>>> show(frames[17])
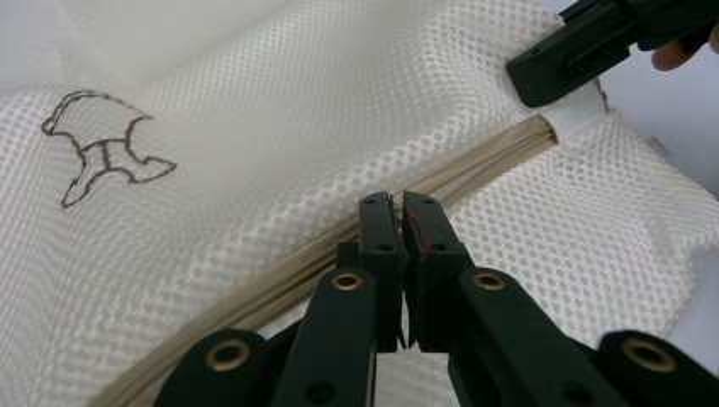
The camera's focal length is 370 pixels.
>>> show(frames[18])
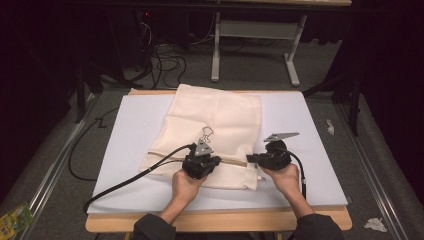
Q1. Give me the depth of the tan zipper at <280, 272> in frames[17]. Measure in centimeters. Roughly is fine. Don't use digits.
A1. nine centimetres

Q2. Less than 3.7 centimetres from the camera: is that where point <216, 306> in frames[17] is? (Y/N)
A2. N

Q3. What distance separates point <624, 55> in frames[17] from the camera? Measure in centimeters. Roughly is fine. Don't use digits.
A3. fourteen centimetres

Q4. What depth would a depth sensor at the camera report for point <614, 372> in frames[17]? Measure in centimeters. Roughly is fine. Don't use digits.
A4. five centimetres

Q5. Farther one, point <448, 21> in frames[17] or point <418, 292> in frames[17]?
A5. point <448, 21> in frames[17]

